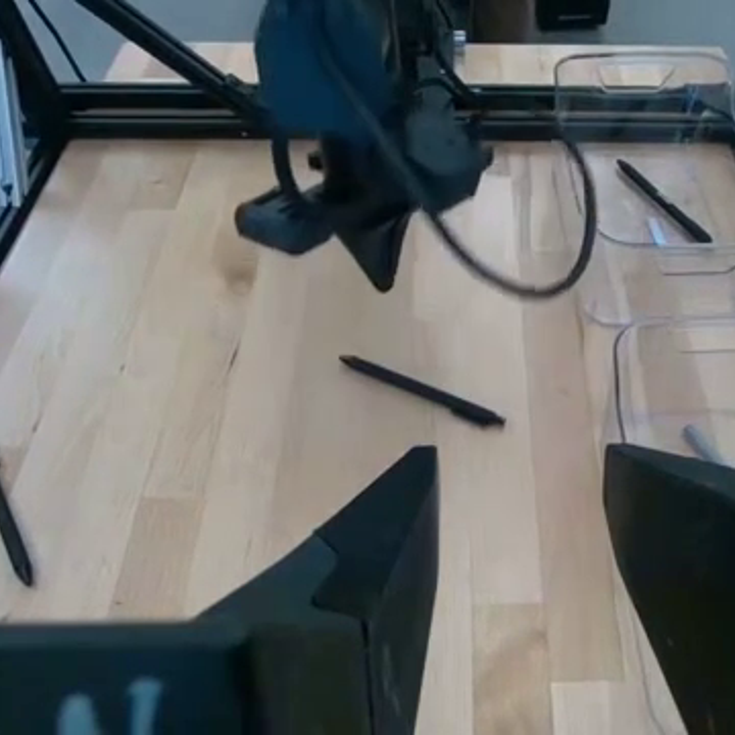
how much further does the gripper need to advance to be level with the black pen at (472, 411)
Use a full sentence.

In the gripper's forward direction, the gap from the tips to the black pen at (472, 411) measures 0.372 metres.

Relative to my fingertips, how far to the side is the black pen at (472, 411)? Use a full sentence.

Relative to the jaws, the side-to-side position of the black pen at (472, 411) is 0.008 metres to the left.

